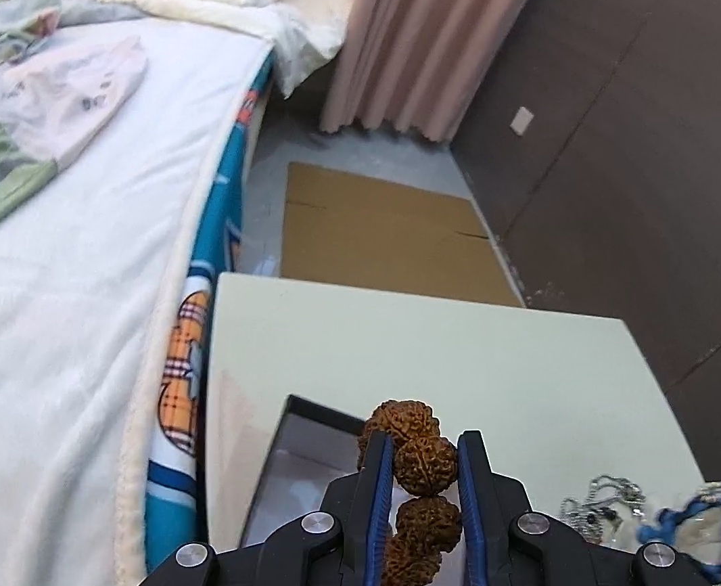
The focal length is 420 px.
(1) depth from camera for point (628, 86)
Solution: 839 millimeters
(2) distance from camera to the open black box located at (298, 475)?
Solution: 193 millimeters
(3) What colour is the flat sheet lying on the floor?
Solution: Brown
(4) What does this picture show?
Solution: A gripper holds a string of rough brown beads over an open box on a small table, next to a bed in a room with a curtain and a dark wall.
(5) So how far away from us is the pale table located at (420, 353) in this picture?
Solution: 312 millimeters
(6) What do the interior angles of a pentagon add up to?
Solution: The interior angles of a pentagon add up to 540 degrees.
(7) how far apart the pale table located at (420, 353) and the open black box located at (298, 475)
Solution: 149 millimeters
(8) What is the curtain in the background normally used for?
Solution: It is normally used to block light or give privacy.
